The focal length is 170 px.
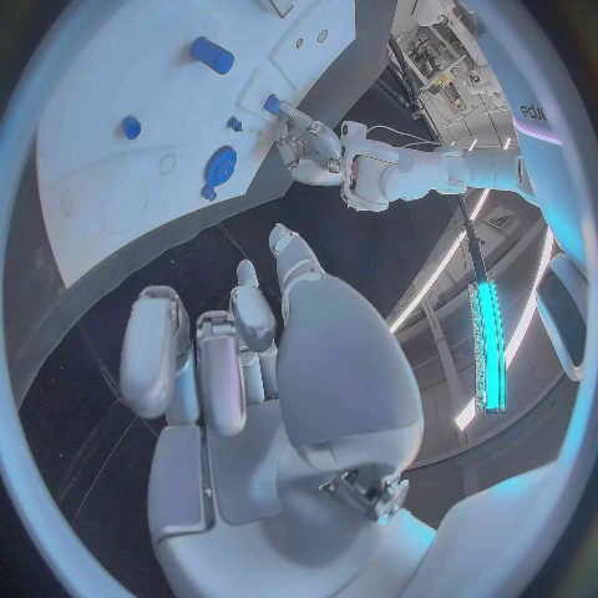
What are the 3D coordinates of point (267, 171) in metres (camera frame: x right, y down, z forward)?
(-0.075, -0.296, 0.433)

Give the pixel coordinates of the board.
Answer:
(112, 125)

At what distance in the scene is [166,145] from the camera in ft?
0.406

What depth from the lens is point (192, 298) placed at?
73.2cm

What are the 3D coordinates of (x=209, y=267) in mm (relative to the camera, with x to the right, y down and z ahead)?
(-454, -136, 846)

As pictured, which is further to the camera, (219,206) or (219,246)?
(219,246)

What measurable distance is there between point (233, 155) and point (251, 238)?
0.821 metres

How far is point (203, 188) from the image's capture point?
24.2 cm

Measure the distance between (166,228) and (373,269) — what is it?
3.573ft

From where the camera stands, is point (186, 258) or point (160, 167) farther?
point (186, 258)

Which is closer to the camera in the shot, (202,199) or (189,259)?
(202,199)

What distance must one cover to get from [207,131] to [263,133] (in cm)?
14.5

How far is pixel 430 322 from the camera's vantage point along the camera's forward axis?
1.934 meters

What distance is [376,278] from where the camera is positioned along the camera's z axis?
3.419ft

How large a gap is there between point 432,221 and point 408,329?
2.016 meters

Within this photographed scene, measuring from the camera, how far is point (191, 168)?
18.7cm

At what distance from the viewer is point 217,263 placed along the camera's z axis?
88.4 centimetres

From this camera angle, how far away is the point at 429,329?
208.4 centimetres
